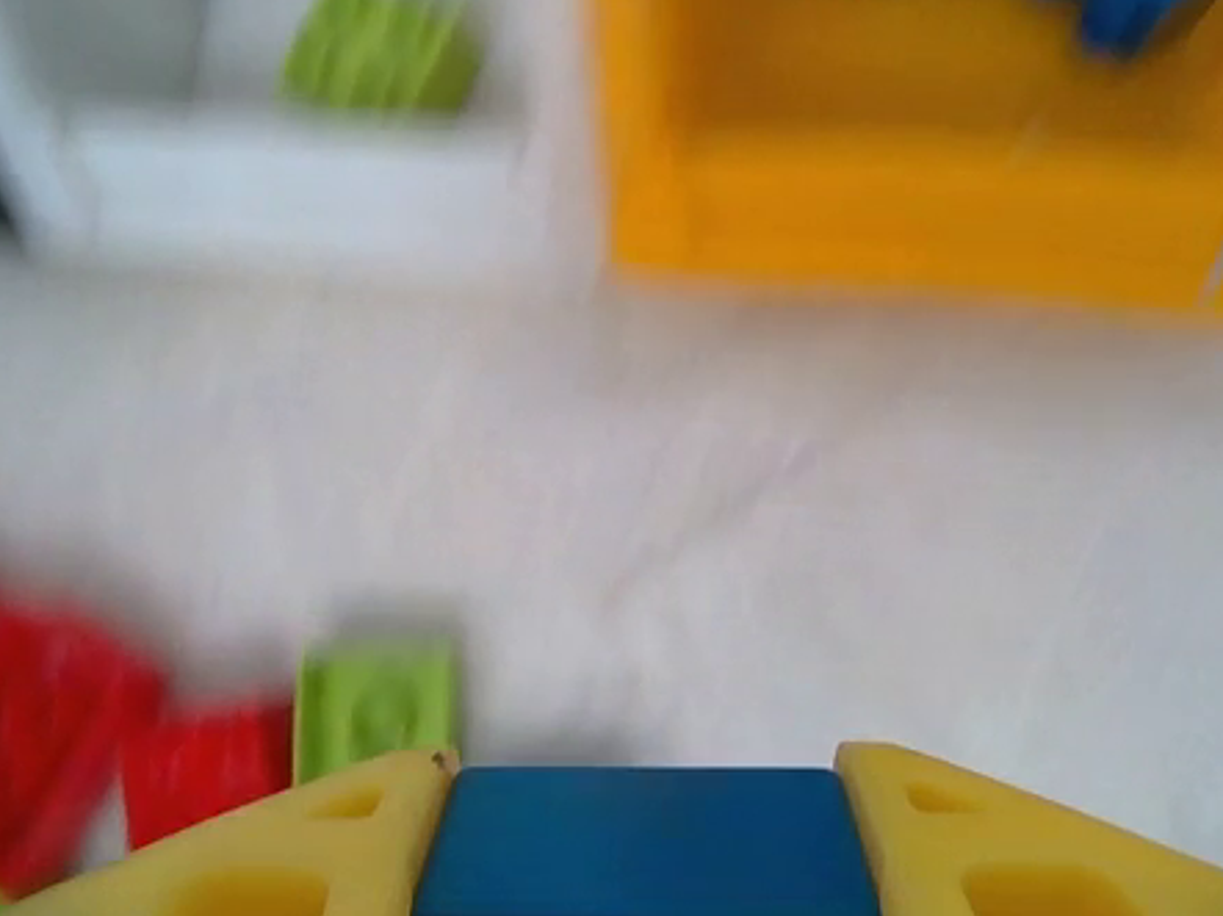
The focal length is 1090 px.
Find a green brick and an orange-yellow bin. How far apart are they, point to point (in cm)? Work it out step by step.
Green brick: pixel (372, 698), depth ≈ 21.7 cm
Orange-yellow bin: pixel (820, 125), depth ≈ 22.6 cm
Gap across the image ≈ 14.8 cm
Depth gap = 22.6 − 21.7 = 0.9 cm
Total distance = √(gap across the image² + depth gap²) = √(14.8² + 0.9²) = 14.8 cm
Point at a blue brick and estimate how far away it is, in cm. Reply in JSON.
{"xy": [690, 909], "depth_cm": 6.4}
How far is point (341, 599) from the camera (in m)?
0.234
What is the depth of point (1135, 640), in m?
0.206
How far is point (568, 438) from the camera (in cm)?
23.0
